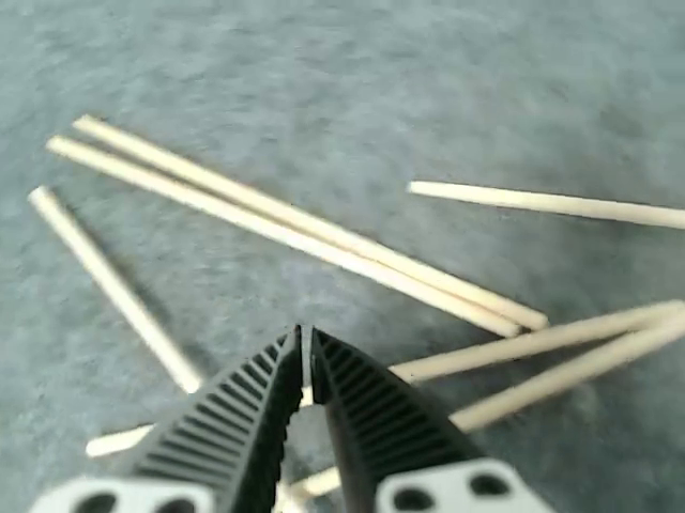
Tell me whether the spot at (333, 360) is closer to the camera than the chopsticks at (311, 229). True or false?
true
